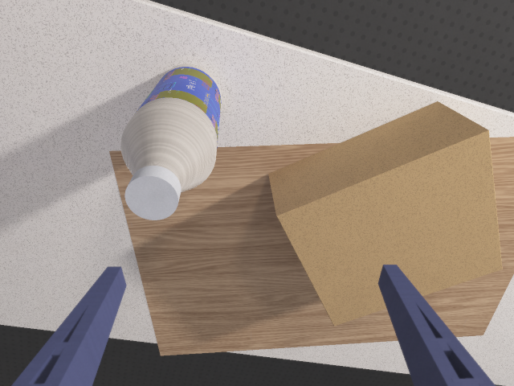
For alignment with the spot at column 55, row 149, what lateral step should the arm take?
9.1 inches left
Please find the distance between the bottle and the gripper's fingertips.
~5.4 inches
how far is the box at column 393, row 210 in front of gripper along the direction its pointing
~8.4 inches
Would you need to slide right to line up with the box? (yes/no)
Yes
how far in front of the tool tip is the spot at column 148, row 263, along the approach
~11.5 inches
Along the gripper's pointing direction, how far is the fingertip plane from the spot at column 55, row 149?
~11.5 inches
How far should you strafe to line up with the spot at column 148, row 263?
5.9 inches left
